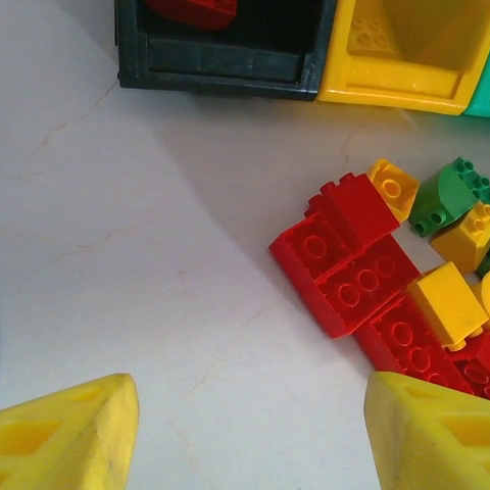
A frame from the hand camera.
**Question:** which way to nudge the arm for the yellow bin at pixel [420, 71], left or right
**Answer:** right

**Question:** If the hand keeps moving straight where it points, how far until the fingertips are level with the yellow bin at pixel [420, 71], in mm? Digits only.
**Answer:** 222

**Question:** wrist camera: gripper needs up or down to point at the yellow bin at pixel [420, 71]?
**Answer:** up

